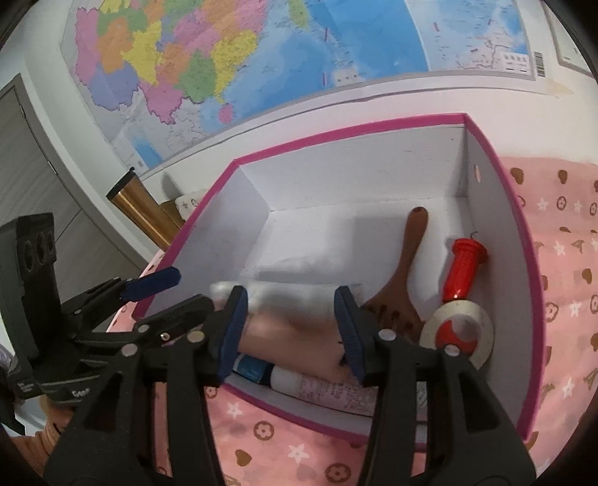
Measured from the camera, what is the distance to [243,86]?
0.251 metres

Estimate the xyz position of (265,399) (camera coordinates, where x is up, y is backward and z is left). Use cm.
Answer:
(-8.1, -9.1, 1.2)

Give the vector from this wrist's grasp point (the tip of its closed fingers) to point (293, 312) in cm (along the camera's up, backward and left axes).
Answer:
(-2.3, -4.1, -0.2)

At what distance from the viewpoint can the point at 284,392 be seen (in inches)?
5.90

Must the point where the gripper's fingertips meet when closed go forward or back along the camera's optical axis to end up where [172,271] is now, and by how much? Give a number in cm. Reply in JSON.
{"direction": "forward", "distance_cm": 5.3}

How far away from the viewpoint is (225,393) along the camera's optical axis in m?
0.190

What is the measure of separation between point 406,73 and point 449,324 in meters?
0.230

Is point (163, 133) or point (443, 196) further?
point (163, 133)

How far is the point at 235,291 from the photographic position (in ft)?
0.360

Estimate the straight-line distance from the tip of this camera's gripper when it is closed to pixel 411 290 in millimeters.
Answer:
120

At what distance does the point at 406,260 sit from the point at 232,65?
0.993 ft

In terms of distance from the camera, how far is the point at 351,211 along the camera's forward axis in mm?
281

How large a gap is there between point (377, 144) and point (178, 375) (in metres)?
0.241

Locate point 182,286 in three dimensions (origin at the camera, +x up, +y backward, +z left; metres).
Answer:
(-0.057, -0.227, 0.117)

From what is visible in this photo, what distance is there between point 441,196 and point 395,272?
119mm

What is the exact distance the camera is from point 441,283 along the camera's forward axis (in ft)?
0.554

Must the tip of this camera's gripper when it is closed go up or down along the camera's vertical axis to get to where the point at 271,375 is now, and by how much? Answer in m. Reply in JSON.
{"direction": "down", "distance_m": 0.077}

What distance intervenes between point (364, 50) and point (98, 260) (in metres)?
1.516

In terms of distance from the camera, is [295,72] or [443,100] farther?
[295,72]

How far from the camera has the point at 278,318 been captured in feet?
0.569

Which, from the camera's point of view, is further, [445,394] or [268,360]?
[268,360]

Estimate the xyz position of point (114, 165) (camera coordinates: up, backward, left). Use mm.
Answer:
(239, -596, 608)

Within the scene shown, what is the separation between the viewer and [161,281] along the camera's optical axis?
6.92 inches

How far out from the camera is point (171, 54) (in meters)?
0.231

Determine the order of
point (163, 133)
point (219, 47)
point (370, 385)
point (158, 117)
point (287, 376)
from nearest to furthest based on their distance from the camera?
point (370, 385), point (287, 376), point (219, 47), point (158, 117), point (163, 133)

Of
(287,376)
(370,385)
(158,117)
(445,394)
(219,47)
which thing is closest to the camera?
(445,394)

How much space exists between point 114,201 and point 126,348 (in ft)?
1.427
